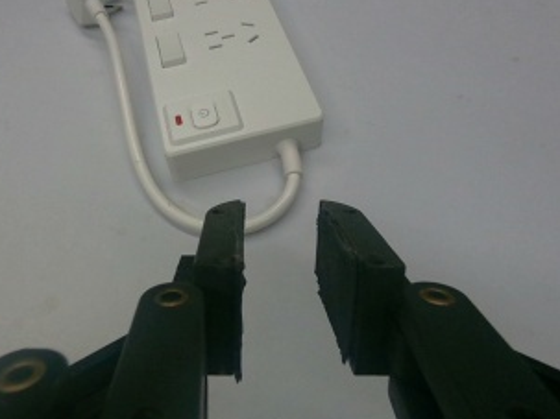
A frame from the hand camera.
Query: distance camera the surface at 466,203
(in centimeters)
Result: 21.5 cm, roughly.
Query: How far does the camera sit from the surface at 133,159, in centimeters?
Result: 21.6 cm.
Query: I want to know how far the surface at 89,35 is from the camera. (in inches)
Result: About 11.0 in.
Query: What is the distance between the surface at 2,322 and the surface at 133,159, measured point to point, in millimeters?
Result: I get 103 mm.
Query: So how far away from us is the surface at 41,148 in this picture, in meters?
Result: About 0.230 m from the camera.
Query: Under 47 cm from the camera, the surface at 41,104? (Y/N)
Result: Y
